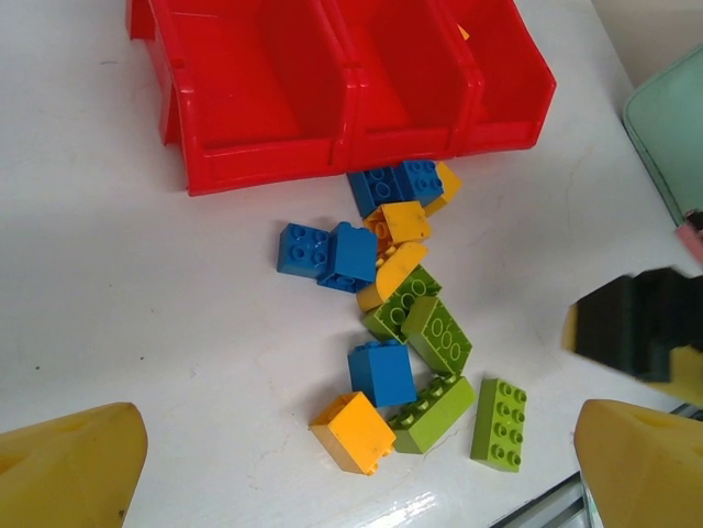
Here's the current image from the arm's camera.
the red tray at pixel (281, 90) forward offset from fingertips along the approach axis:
318 millimetres.
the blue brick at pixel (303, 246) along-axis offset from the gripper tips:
207 millimetres.
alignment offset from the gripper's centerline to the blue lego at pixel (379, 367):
Right 15 millimetres and down 114 millimetres.
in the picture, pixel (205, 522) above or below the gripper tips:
Below.
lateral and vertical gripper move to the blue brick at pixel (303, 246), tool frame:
Left 37 millimetres and down 48 millimetres.
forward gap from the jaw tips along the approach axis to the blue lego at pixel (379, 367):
159 millimetres.
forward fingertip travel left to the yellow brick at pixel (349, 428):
125 millimetres.
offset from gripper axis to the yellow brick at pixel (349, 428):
Left 4 millimetres and down 133 millimetres.
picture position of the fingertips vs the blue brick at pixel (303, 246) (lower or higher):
Lower.
